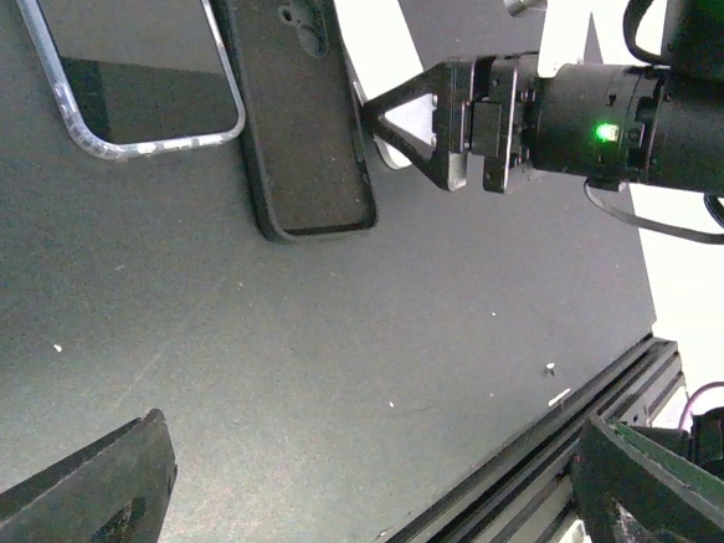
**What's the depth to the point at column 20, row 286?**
About 16.8 centimeters.

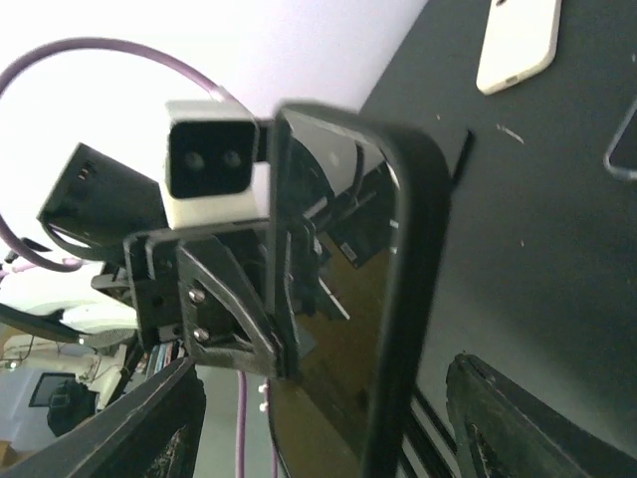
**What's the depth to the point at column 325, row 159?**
About 9.6 centimeters.

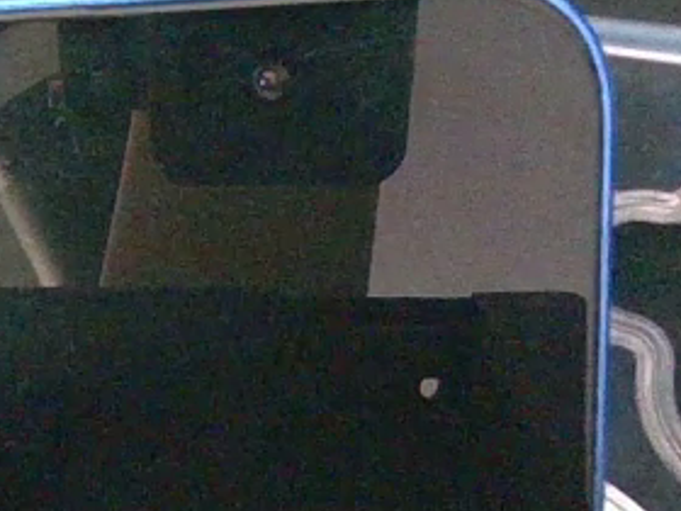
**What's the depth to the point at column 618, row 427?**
About 11.2 centimeters.

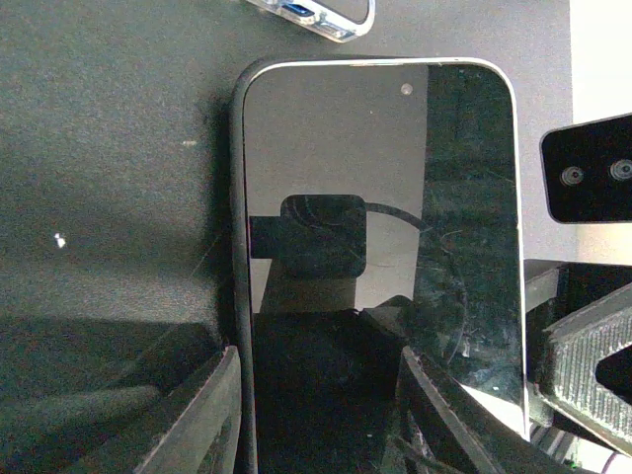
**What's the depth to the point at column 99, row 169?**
About 7.8 centimeters.

